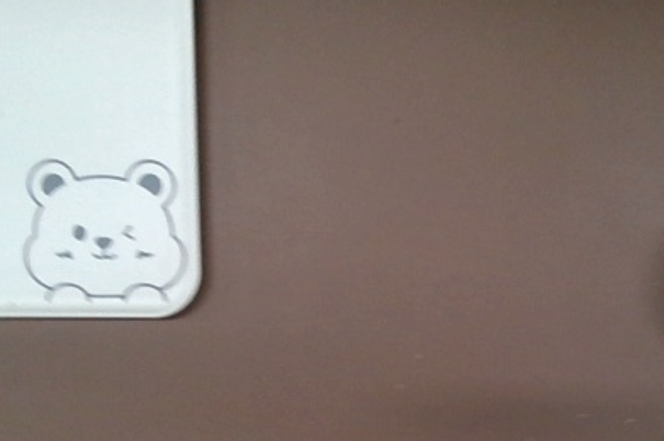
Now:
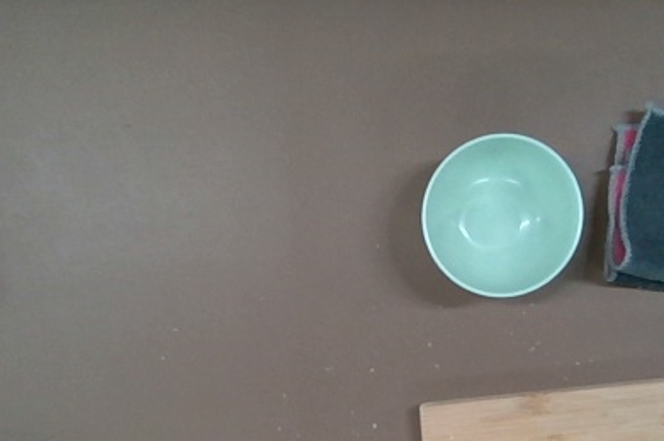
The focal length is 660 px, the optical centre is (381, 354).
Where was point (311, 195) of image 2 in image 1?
[591, 222]
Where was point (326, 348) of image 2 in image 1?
[584, 392]
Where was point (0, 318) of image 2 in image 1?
[219, 323]
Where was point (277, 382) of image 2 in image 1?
[524, 425]
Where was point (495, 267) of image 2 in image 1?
out of view
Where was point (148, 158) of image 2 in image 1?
[415, 161]
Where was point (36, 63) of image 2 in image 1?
[301, 40]
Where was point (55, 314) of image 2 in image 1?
[283, 325]
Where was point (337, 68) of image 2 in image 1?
[639, 84]
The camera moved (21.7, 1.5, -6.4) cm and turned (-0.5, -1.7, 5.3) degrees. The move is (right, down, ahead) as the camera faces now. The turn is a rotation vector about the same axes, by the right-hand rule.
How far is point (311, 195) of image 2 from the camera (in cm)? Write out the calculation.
In image 1: (591, 222)
Lens distortion: small
Without the rotation = (591, 222) rotated by (0.5, 1.7, -5.3) degrees = (600, 195)
Parallax in x = 600 - 311 = 289 px
Pixels from centre = 600 - 381 = 219 px
Depth = (focal length * move right - pixels from centre * move ahead) / parallax = (660 * 21.7 - 219 * (-6.4)) / 289 = (14322 - (-1401.6)) / 289 = 15723.6 / 289 = 54.4 cm
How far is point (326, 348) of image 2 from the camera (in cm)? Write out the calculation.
In image 1: (584, 392)
Lens distortion: small
Without the rotation = (584, 392) rotated by (0.5, 1.7, -5.3) degrees = (608, 367)
Parallax in x = 608 - 326 = 282 px
Pixels from centre = 608 - 381 = 227 px
Depth = (focal length * move right - pixels from centre * move ahead) / parallax = (660 * 21.7 - 227 * (-6.4)) / 282 = (14322 - (-1452.8)) / 282 = 15774.8 / 282 = 55.9 cm
